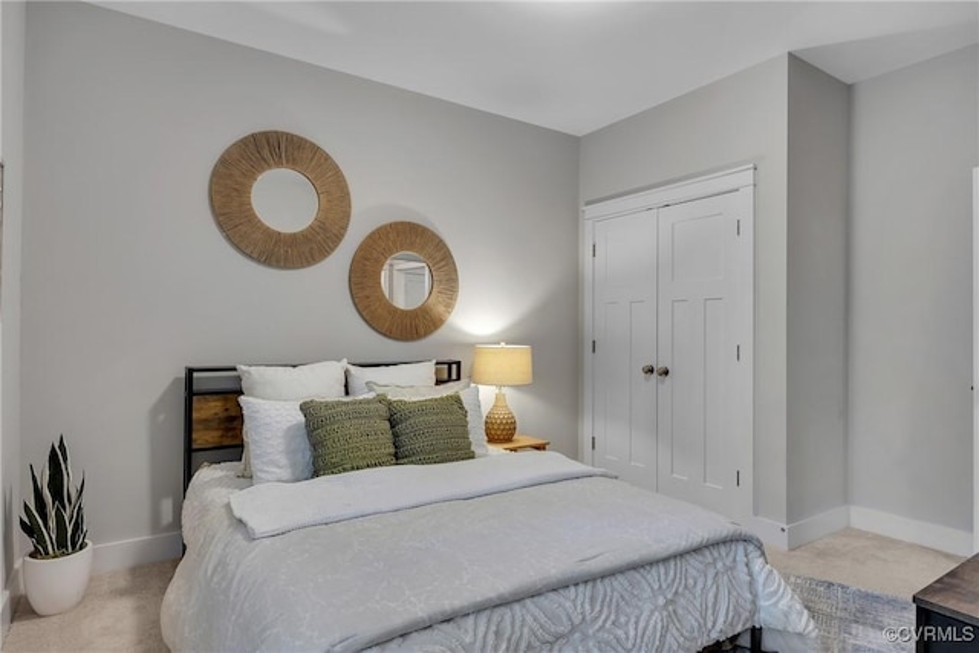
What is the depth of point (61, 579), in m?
2.336
